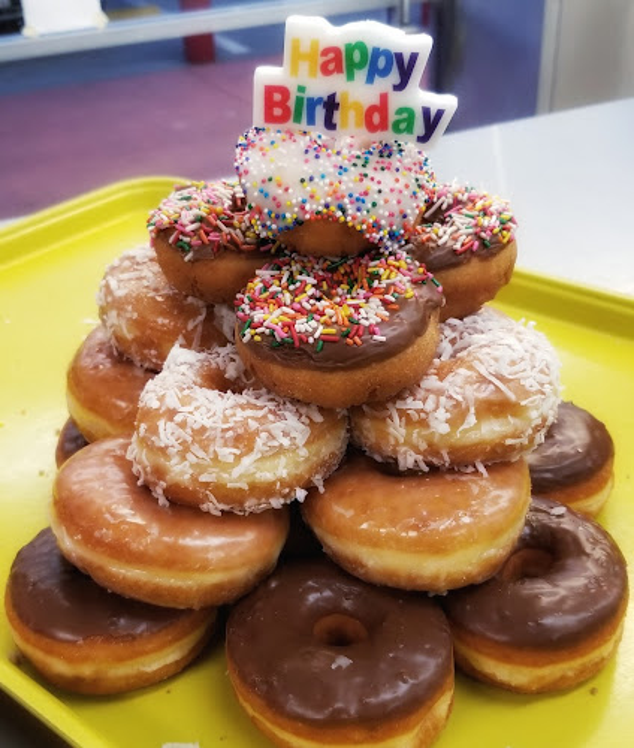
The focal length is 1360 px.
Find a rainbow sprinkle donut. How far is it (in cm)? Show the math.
Location: (338, 325)
Edge pixels: (237, 335), (437, 316)
Span in pixels = sqrt((437 - 237)^2 + (335 - 316)^2) = 201 px
Physical span ≈ 7.8 cm
Depth = focal length * physical span / span in pixels = 1360 * 7.8 / 201 = 52.8 cm
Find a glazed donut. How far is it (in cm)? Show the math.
Location: (156, 536)
Edge pixels: (54, 497), (263, 575)
Span in pixels = sqrt((263 - 54)^2 + (575 - 497)^2) = 223 px
Physical span ≈ 8.7 cm
Depth = focal length * physical span / span in pixels = 1360 * 8.7 / 223 = 53.1 cm
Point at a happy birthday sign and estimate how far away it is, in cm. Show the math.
Location: (352, 83)
Edge pixels: (256, 71), (456, 99)
Span in pixels = sqrt((456 - 256)^2 + (99 - 71)^2) = 202 px
Physical span ≈ 7.9 cm
Depth = focal length * physical span / span in pixels = 1360 * 7.9 / 202 = 53.2 cm
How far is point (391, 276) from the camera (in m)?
0.54
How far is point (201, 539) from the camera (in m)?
0.53
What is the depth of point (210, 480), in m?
0.53
